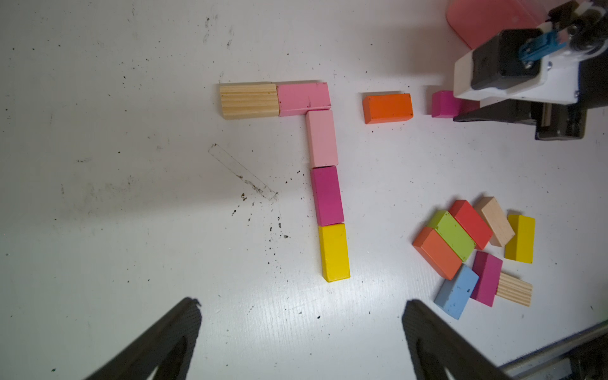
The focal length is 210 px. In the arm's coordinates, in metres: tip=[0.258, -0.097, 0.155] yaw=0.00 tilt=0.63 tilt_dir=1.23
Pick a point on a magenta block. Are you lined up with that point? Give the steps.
Magenta block: pixel (488, 264)
Where the gripper would land if it went straight down: (272, 254)
Error right in the image ≈ 0.280 m
Error up in the image ≈ -0.021 m
Image right, in the arm's axes = (cos(yaw), sin(yaw)) = (cos(0.00), sin(0.00)) = (1.000, 0.000)
Image up, in the arm's axes = (-sin(yaw), cos(yaw)) = (0.000, 1.000)
Move = error right × image right + error up × image up = 0.280 × (1.000, 0.000) + (-0.021) × (0.000, 1.000) = (0.280, -0.021) m
Target = tip + move = (0.258, -0.097) + (0.280, -0.021) = (0.538, -0.118) m
Distance to move = √(0.280² + (-0.021)²) = 0.281 m
Lined up (within 0.02 m)? 0.281 ≥ 0.02, so no
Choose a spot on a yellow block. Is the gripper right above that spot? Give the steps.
Yellow block: pixel (332, 234)
Where the gripper would land if it went straight down: (272, 254)
Error right in the image ≈ 0.066 m
Error up in the image ≈ 0.020 m
Image right, in the arm's axes = (cos(yaw), sin(yaw)) = (cos(0.00), sin(0.00)) = (1.000, 0.000)
Image up, in the arm's axes = (-sin(yaw), cos(yaw)) = (0.000, 1.000)
Move = error right × image right + error up × image up = 0.066 × (1.000, 0.000) + 0.020 × (0.000, 1.000) = (0.066, 0.020) m
Target = tip + move = (0.258, -0.097) + (0.066, 0.020) = (0.324, -0.077) m
Distance to move = √(0.066² + 0.020²) = 0.069 m
Lined up (within 0.02 m)? 0.069 ≥ 0.02, so no
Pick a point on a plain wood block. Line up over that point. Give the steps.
Plain wood block: pixel (248, 100)
Where the gripper would land if it went straight down: (272, 254)
Error right in the image ≈ -0.029 m
Error up in the image ≈ 0.153 m
Image right, in the arm's axes = (cos(yaw), sin(yaw)) = (cos(0.00), sin(0.00)) = (1.000, 0.000)
Image up, in the arm's axes = (-sin(yaw), cos(yaw)) = (0.000, 1.000)
Move = error right × image right + error up × image up = -0.029 × (1.000, 0.000) + 0.153 × (0.000, 1.000) = (-0.029, 0.153) m
Target = tip + move = (0.258, -0.097) + (-0.029, 0.153) = (0.229, 0.056) m
Distance to move = √((-0.029)² + 0.153²) = 0.156 m
Already lined up (within 0.02 m)? 0.156 ≥ 0.02, so no
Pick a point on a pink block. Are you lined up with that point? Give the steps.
Pink block: pixel (302, 98)
Where the gripper would land if it went straight down: (272, 254)
Error right in the image ≈ 0.030 m
Error up in the image ≈ 0.163 m
Image right, in the arm's axes = (cos(yaw), sin(yaw)) = (cos(0.00), sin(0.00)) = (1.000, 0.000)
Image up, in the arm's axes = (-sin(yaw), cos(yaw)) = (0.000, 1.000)
Move = error right × image right + error up × image up = 0.030 × (1.000, 0.000) + 0.163 × (0.000, 1.000) = (0.030, 0.163) m
Target = tip + move = (0.258, -0.097) + (0.030, 0.163) = (0.288, 0.066) m
Distance to move = √(0.030² + 0.163²) = 0.166 m
Lined up (within 0.02 m)? 0.166 ≥ 0.02, so no
